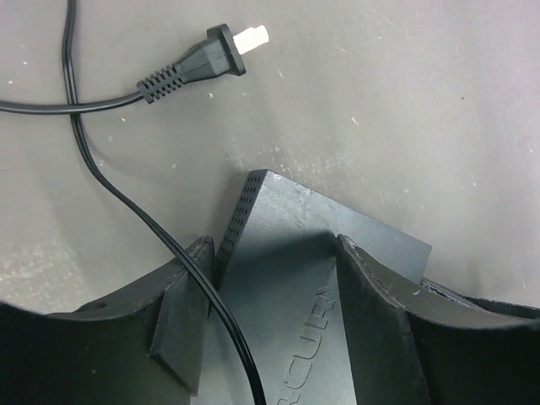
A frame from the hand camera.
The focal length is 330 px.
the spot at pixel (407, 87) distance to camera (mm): 188
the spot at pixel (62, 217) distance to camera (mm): 133
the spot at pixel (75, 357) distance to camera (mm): 51
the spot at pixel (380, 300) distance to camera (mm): 83
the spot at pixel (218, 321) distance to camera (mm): 134
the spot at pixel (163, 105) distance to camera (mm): 144
